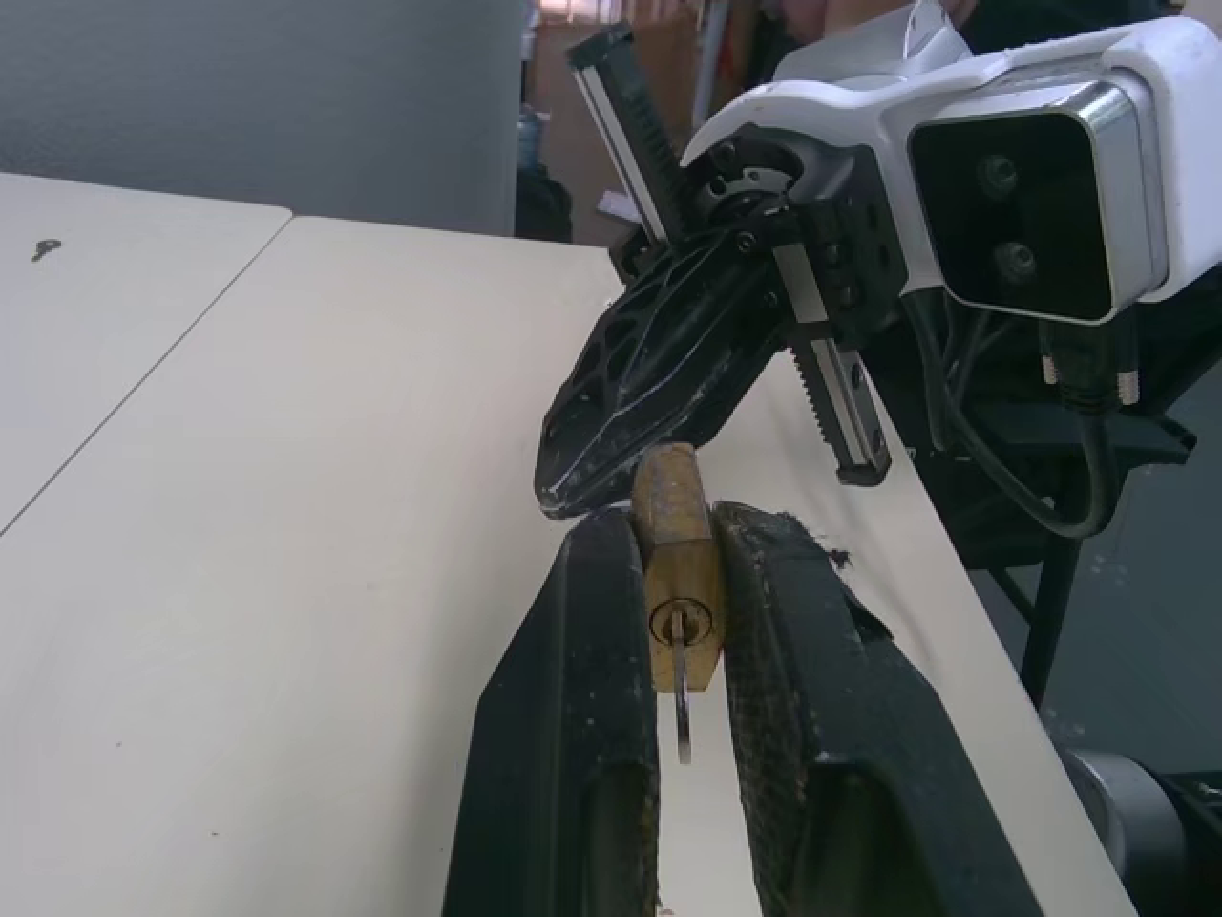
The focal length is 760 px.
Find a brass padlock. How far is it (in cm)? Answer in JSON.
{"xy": [676, 556], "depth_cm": 9.4}
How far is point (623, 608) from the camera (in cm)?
7.2
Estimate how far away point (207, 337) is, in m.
0.40
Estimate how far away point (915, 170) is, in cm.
14.4
